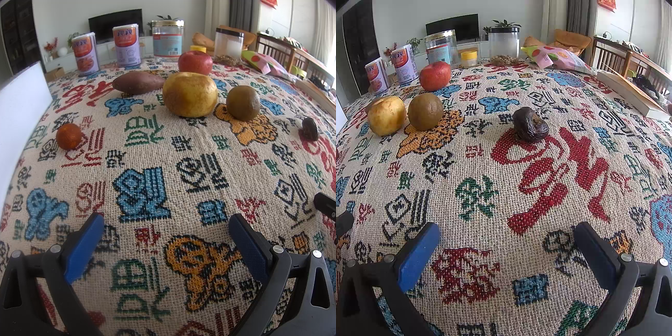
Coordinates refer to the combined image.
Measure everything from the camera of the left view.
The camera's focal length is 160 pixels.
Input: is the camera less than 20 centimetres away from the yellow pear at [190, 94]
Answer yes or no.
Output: yes
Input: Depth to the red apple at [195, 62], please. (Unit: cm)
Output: Close to 24 centimetres.
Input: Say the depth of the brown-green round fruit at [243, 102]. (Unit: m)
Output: Approximately 0.17 metres.
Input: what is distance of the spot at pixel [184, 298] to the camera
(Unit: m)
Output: 0.08 metres from the camera.
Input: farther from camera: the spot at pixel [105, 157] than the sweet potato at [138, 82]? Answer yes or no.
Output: no
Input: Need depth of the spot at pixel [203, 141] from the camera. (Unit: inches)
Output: Roughly 6 inches from the viewpoint.
